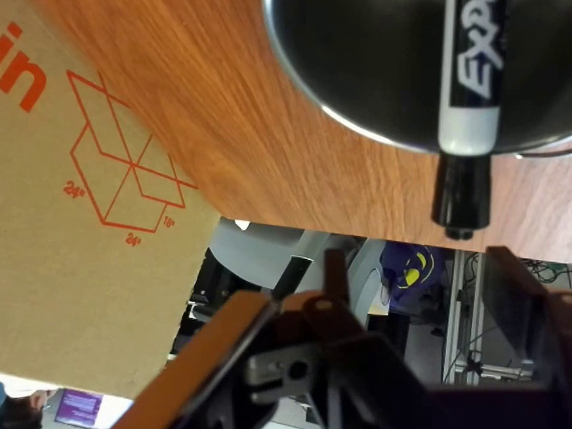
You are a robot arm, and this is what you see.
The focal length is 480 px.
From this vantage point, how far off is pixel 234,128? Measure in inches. I'd estimate 12.0 inches.
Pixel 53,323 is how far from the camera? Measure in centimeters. Pixel 53,323 sits about 30.3 centimeters away.
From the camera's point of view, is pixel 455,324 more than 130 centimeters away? yes
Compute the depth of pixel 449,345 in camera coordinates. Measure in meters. Roughly 2.027 meters.
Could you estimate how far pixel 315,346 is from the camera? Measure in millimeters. That's 111 millimeters.
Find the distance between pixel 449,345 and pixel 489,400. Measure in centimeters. Approximately 212.3 centimeters.
